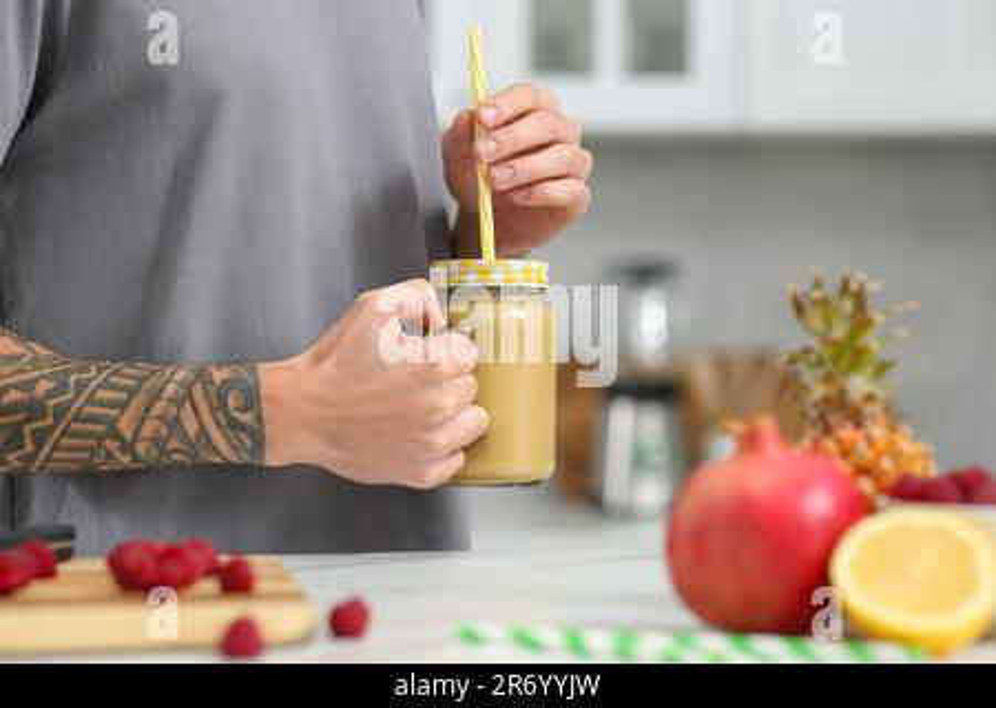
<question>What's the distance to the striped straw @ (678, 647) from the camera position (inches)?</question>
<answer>43.9 inches.</answer>
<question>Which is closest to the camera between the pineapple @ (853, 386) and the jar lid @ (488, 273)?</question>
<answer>The jar lid.</answer>
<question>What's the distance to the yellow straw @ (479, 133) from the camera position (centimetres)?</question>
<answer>151.6 centimetres.</answer>
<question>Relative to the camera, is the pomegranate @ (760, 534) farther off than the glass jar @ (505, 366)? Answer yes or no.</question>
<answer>No.</answer>
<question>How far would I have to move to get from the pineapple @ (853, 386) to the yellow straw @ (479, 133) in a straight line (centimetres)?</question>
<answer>41.0 centimetres.</answer>
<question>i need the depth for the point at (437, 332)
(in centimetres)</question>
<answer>137.0 centimetres.</answer>
